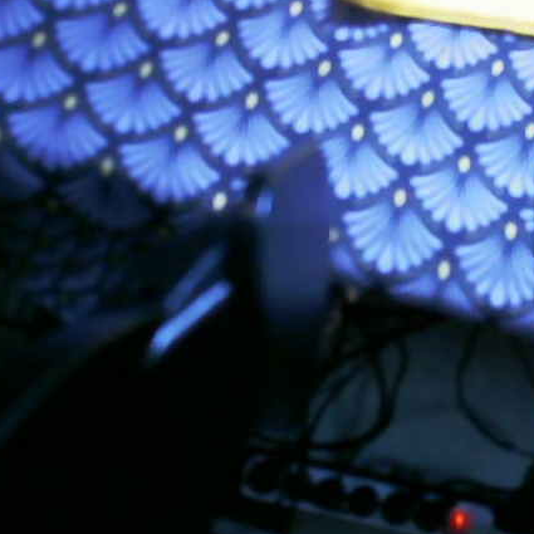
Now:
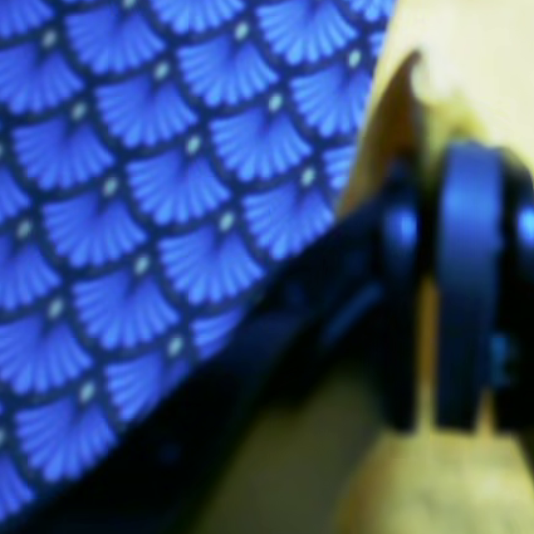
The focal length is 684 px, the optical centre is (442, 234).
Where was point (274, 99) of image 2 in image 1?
out of view
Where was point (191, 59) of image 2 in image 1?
out of view
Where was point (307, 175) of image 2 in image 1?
out of view
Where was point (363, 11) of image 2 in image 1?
out of view
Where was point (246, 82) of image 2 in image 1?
out of view
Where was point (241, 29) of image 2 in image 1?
out of view
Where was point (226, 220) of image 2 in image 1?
out of view
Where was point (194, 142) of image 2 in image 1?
out of view
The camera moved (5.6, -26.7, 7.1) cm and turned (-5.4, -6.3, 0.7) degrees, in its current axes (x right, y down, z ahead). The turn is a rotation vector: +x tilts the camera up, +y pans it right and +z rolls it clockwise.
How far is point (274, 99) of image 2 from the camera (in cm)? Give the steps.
In image 1: out of view, so can't triangulate
Estimated depth ≈ 21.6 cm
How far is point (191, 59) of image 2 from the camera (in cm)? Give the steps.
In image 1: out of view, so can't triangulate
Estimated depth ≈ 22.0 cm
